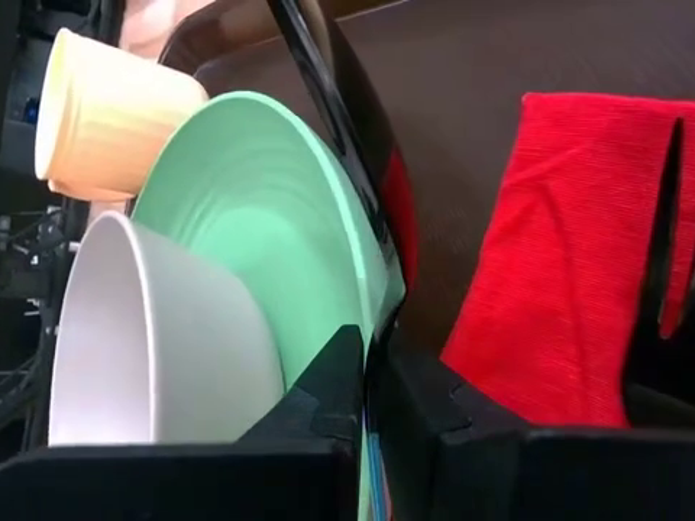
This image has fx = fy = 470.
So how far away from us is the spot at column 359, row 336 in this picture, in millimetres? 96 mm
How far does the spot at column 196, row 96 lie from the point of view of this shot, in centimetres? 25.9 cm
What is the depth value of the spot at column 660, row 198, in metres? 0.103 m
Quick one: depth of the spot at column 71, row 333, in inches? 9.2 in
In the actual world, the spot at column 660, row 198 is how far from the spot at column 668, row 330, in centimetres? 2.8 cm
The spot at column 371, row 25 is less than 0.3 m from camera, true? yes
